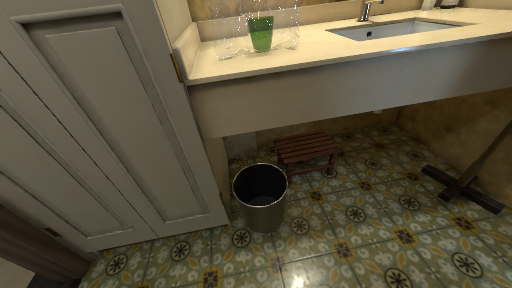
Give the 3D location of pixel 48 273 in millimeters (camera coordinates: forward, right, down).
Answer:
(817, -881, 550)

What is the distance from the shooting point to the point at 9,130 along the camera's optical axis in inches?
19.77

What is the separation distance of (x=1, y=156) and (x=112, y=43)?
0.489 metres

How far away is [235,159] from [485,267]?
4.282ft

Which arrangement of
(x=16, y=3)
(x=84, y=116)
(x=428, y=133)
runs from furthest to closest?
(x=428, y=133)
(x=84, y=116)
(x=16, y=3)

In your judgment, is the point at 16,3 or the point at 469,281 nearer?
the point at 16,3

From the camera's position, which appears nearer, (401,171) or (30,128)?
(30,128)

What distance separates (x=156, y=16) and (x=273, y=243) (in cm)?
95.4

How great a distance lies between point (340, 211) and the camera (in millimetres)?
1018

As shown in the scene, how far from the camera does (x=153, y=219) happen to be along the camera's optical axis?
818 millimetres

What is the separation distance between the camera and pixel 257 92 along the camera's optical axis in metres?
0.585

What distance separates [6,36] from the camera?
388 millimetres

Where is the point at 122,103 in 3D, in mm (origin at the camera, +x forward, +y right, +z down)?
(507, -352, -107)

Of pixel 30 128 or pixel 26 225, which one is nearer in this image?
pixel 30 128

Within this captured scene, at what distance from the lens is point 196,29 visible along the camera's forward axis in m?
0.842

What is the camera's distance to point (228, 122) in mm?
631

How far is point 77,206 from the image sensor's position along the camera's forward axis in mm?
704

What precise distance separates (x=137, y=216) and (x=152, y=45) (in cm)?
67.7

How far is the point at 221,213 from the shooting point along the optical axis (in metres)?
0.871

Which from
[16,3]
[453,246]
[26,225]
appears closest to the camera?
[16,3]

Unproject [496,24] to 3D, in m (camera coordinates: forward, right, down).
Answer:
(0.659, 0.823, -0.409)

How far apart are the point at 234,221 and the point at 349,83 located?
84.5 centimetres

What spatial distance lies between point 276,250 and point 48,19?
103.7cm
